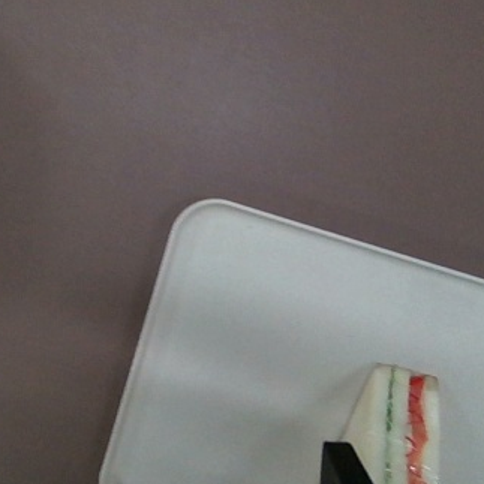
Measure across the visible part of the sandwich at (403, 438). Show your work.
True size ≈ 7.0 cm
Opposite edges: (340, 436), (438, 440)
Size in the image = √((438 - 340)² + (440 - 436)²) = 98 px
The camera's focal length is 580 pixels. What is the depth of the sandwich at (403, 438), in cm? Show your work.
Distance from the camera = focal length · true size / size in the image = 580 · 7.0 / 98 = 41.4 cm
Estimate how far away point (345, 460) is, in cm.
13.2
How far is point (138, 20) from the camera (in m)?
0.42
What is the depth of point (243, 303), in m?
0.44
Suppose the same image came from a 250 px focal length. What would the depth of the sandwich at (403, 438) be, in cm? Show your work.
Distance from the camera = focal length · true size / size in the image = 250 · 7.0 / 98 = 17.9 cm
